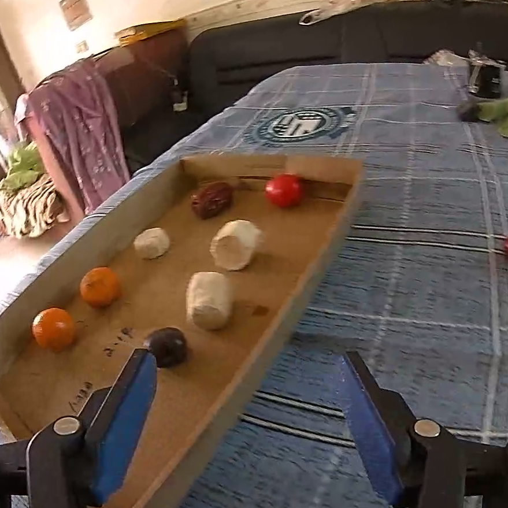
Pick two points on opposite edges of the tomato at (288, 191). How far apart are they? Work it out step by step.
Actual size ≈ 3.2 cm
Edge pixels: (264, 191), (302, 191)
Apparent size = 302 - 264 = 38 px
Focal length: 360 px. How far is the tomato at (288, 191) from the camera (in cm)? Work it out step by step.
Depth = focal length · actual size / apparent size = 360 · 3.2 / 38 = 30.3 cm
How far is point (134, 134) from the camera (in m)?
1.44
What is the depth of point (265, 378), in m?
0.19
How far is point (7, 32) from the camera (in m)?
2.27
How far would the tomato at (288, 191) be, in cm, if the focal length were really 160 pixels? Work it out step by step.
Depth = focal length · actual size / apparent size = 160 · 3.2 / 38 = 13.5 cm
